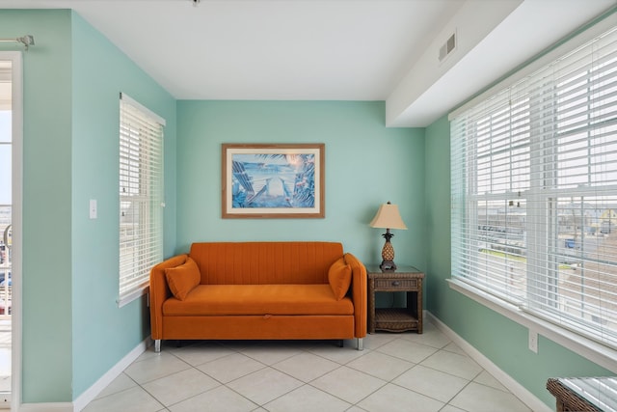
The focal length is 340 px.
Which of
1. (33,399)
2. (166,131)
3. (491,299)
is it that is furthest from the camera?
(166,131)

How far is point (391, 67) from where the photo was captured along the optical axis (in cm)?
287

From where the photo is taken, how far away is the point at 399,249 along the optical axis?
12.6 ft

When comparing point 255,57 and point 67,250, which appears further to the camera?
point 255,57

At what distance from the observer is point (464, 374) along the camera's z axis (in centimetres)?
249

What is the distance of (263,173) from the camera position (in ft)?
12.3

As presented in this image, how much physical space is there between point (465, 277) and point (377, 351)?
103cm

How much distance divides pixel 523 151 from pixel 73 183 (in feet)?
9.35

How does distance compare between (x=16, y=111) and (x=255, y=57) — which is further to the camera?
(x=255, y=57)

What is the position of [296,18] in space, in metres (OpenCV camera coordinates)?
(-0.08, -1.18, 2.13)

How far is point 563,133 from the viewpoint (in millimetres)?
1869

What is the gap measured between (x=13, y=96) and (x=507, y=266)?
3.36 metres

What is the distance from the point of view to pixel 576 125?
1783 millimetres

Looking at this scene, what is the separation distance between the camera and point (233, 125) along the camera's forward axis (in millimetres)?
3766

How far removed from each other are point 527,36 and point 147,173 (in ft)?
9.88

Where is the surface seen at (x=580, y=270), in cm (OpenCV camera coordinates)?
(142, 34, 176)

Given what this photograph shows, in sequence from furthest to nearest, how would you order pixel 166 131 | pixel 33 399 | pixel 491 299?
pixel 166 131, pixel 491 299, pixel 33 399

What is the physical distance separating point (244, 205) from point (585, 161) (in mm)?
2942

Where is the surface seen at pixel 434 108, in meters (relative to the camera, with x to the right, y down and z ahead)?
(1.17, -0.90, 3.13)

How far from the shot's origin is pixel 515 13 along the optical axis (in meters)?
1.56

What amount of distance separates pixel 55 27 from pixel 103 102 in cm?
49

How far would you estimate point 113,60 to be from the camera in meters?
2.49
